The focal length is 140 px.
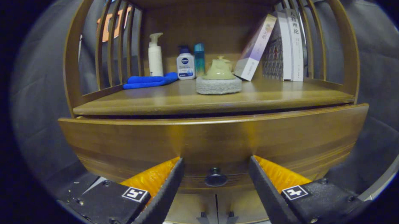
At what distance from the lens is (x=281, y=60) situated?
0.300m

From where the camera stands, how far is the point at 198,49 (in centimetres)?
41.2

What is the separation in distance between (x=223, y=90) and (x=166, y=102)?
80mm

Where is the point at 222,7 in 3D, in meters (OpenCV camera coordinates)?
(0.070, -0.451, 0.366)

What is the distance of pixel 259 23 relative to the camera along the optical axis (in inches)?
12.30

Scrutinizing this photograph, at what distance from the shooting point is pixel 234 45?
0.431 metres

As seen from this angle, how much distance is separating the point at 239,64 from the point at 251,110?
0.942ft

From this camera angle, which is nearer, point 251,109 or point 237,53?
point 251,109

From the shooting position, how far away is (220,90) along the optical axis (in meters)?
0.193

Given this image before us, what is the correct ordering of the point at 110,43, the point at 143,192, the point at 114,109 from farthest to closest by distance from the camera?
1. the point at 110,43
2. the point at 114,109
3. the point at 143,192

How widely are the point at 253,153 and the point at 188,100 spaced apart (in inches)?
4.29

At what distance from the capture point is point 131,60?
1.301ft

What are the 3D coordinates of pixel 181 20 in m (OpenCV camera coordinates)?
(-0.082, -0.387, 0.403)

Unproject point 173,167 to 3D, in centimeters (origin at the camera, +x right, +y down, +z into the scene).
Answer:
(-2.7, 6.4, 12.6)

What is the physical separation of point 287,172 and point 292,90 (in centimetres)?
16.6

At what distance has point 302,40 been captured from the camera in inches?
9.93

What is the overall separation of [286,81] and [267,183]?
316mm

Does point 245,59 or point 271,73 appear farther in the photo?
point 271,73

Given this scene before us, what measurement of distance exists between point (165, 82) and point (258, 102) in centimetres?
27.6

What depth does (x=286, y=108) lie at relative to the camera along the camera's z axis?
144 millimetres

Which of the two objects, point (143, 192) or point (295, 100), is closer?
point (143, 192)

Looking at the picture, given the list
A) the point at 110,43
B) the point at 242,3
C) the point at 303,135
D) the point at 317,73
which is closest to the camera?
the point at 303,135

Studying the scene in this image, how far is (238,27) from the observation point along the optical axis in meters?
0.398
